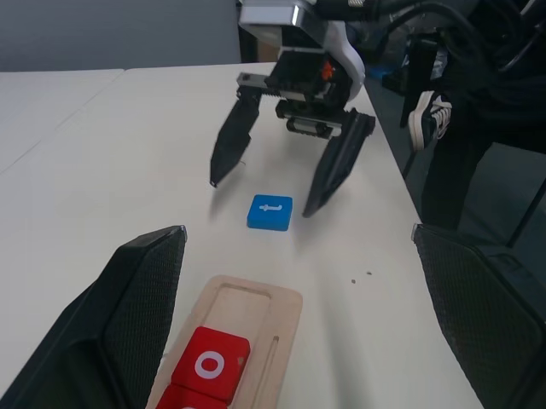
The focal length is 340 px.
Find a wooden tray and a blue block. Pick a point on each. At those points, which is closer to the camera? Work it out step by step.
Wooden tray: at (260, 313), depth ≈ 19.5 cm
Blue block: at (270, 213), depth ≈ 25.9 cm
Compare the depths: 19.5 < 25.9
Answer: wooden tray
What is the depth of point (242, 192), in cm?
28.5
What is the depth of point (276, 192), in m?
0.284
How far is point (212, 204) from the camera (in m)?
0.273
